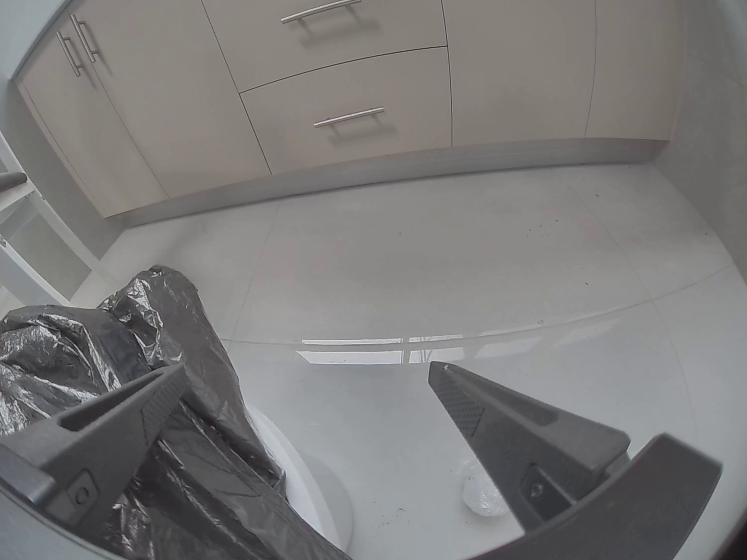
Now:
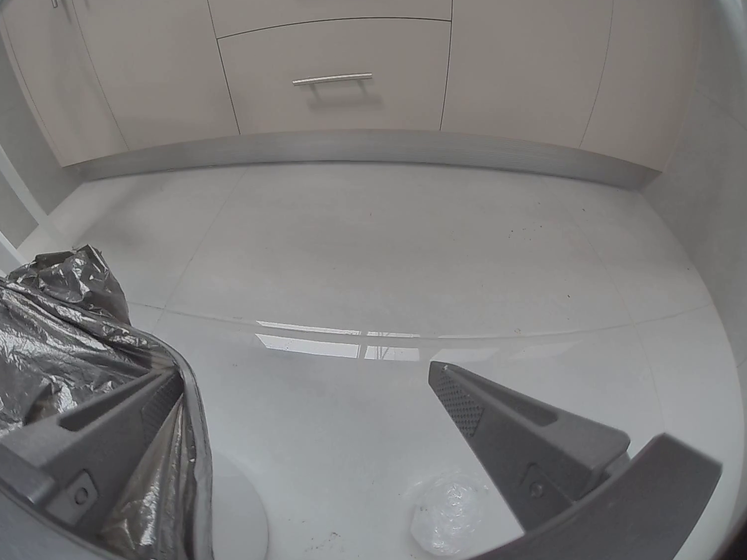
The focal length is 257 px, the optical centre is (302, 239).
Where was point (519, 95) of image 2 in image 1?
[520, 101]
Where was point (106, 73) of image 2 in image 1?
[139, 132]
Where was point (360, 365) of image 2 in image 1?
[406, 369]
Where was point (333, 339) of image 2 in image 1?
[381, 349]
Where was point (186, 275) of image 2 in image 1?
[246, 308]
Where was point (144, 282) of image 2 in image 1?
[208, 318]
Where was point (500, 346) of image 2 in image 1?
[525, 339]
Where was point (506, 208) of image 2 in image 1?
[523, 208]
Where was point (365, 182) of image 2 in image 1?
[391, 203]
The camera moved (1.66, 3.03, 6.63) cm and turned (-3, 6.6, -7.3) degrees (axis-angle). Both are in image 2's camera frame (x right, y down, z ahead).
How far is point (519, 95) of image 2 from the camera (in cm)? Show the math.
Match in image 1: (520, 101)
Lens distortion: too large to triangulate
Depth by eye: about 38.1 cm
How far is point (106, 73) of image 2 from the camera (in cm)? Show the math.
Match in image 1: (139, 132)
Lens distortion: too large to triangulate
Depth by eye: about 48.6 cm
